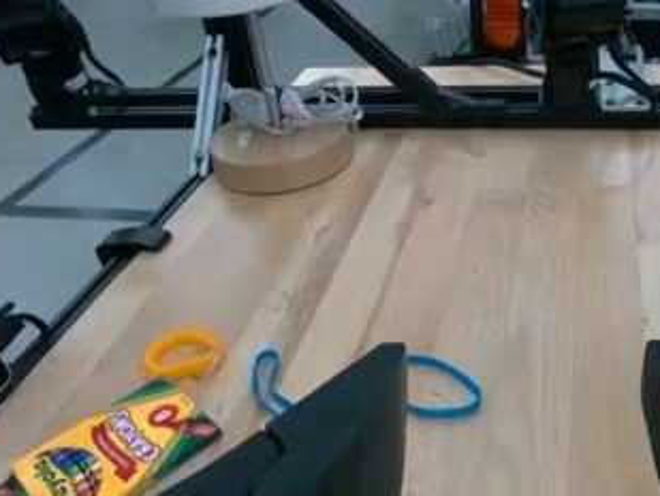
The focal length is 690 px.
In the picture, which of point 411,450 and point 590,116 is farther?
point 590,116

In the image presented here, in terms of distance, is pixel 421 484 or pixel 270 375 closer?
pixel 421 484

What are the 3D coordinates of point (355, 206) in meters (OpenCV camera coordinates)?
(0.026, -0.039, 0.649)

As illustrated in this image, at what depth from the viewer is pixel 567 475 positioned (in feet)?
1.194

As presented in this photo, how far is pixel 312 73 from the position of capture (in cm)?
93.8

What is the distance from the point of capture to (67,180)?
2.971m

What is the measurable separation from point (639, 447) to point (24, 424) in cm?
38.8

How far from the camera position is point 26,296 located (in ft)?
7.520

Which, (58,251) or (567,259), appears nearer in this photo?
(567,259)

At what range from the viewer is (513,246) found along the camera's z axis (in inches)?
21.72

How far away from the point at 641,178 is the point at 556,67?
15.7cm

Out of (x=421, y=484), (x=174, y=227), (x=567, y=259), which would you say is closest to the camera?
(x=421, y=484)

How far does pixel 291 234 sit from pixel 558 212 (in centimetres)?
23.6

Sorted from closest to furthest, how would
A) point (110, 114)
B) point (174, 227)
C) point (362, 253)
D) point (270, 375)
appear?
point (270, 375) < point (362, 253) < point (174, 227) < point (110, 114)

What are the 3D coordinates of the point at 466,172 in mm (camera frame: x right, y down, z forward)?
(135, -75, 669)

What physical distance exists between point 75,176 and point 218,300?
2.620 meters

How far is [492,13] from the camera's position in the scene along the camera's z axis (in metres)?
2.864

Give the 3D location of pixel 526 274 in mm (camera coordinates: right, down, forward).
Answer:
(152, 21, 518)

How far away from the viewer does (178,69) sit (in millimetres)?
3264

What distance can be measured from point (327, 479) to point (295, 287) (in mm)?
494

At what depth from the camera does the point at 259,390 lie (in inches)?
18.47

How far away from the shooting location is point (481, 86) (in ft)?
2.580

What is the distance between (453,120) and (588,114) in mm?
146
